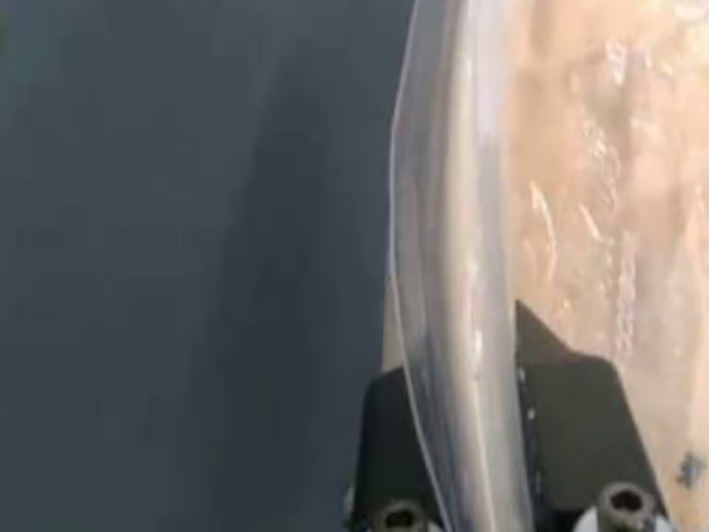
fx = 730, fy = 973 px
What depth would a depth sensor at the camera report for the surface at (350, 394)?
Around 0.188 meters
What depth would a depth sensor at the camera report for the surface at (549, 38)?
Around 0.183 meters
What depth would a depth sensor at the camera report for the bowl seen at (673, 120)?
Around 0.185 meters
